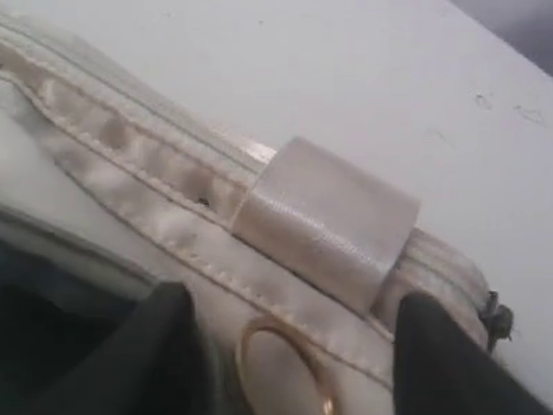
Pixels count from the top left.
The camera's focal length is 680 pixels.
Could you figure out which of pixel (399, 376) and pixel (390, 21) is farther away?

pixel (390, 21)

Range to pixel (368, 94)? Answer in centimeters.

Depth: 36.8 cm.

Does pixel (256, 96) or pixel (534, 410) sit farther from the camera?

My answer is pixel (256, 96).

Pixel (390, 21) and pixel (534, 410): distance? Answer in centimeters.

About 33.3 cm apart.

I want to know how far pixel (419, 120) is from the camera. Answer in centimeters.

It's roughly 36.4 cm from the lens.

Pixel (362, 59) — depth? Answer in centimeters.

Roughly 37.6 cm.

